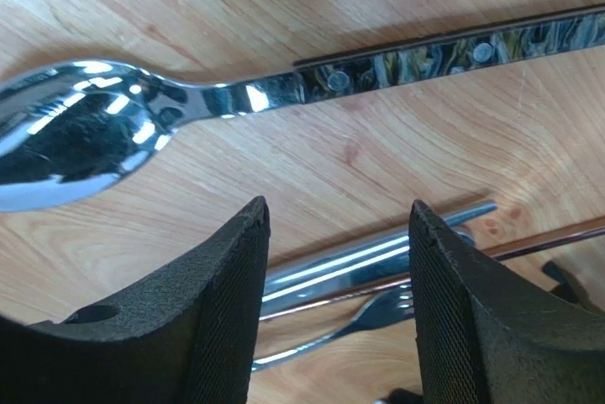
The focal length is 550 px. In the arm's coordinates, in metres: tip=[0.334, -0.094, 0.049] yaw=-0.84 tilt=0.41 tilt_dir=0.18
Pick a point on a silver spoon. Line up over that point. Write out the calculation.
Silver spoon: pixel (73, 124)
Going straight down, the gripper lands at: (312, 136)
Offset right in the picture ≈ -0.069 m
Offset up in the picture ≈ 0.019 m
Picture right, in the arm's axes = (cos(yaw), sin(yaw)) = (cos(-0.84), sin(-0.84)) = (0.667, -0.745)
Picture up, in the arm's axes = (-sin(yaw), cos(yaw)) = (0.745, 0.667)
Move = offset right × picture right + offset up × picture up = -0.069 × (0.667, -0.745) + 0.019 × (0.745, 0.667) = (-0.032, 0.064) m
Target = tip + move = (0.334, -0.094) + (-0.032, 0.064) = (0.302, -0.030) m
Length of the move = √((-0.032)² + 0.064²) = 0.072 m
Lined up before moving (within 0.02 m)? 0.072 ≥ 0.02, so no
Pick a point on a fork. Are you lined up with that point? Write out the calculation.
Fork: pixel (386, 310)
Going straight down, the gripper lands at: (312, 136)
Offset right in the picture ≈ 0.030 m
Offset up in the picture ≈ -0.088 m
Picture right, in the arm's axes = (cos(yaw), sin(yaw)) = (cos(-0.84), sin(-0.84)) = (0.667, -0.745)
Picture up, in the arm's axes = (-sin(yaw), cos(yaw)) = (0.745, 0.667)
Move = offset right × picture right + offset up × picture up = 0.030 × (0.667, -0.745) + (-0.088) × (0.745, 0.667) = (-0.046, -0.081) m
Target = tip + move = (0.334, -0.094) + (-0.046, -0.081) = (0.288, -0.175) m
Length of the move = √((-0.046)² + (-0.081)²) = 0.093 m
Lined up (within 0.02 m)? 0.093 ≥ 0.02, so no
